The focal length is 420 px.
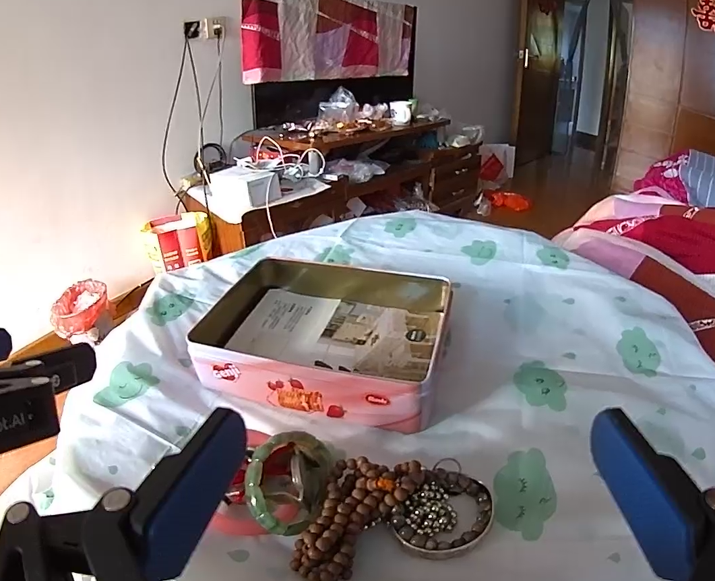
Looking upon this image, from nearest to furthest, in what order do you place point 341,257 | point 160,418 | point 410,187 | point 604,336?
1. point 160,418
2. point 604,336
3. point 341,257
4. point 410,187

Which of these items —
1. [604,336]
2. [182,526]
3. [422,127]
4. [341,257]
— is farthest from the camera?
[422,127]

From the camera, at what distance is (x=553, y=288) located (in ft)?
1.415

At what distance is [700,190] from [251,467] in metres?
1.357

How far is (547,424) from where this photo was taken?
0.893ft

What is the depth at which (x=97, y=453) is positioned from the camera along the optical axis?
252 mm

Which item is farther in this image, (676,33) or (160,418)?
(676,33)

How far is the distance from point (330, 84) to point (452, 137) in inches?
26.70

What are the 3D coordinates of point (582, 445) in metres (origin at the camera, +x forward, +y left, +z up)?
(0.251, -0.159, -0.114)

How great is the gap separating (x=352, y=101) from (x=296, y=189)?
1.717 ft

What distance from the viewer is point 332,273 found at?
417mm

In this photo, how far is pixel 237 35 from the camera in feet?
4.491

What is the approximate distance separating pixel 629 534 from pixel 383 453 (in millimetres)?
178

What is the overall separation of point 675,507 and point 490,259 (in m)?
0.458

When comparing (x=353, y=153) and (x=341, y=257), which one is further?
(x=353, y=153)

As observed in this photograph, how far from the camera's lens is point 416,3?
1860 millimetres

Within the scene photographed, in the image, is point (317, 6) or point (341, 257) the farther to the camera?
point (317, 6)

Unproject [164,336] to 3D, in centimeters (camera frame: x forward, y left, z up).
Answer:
(37.2, 19.1, -4.4)

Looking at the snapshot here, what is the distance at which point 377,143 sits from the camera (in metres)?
1.809

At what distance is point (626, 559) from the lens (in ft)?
0.547

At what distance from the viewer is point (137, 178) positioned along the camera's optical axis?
135.7cm

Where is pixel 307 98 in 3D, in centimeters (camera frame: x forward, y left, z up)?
(158.5, 22.7, 79.7)

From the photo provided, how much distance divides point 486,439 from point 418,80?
2.251 m
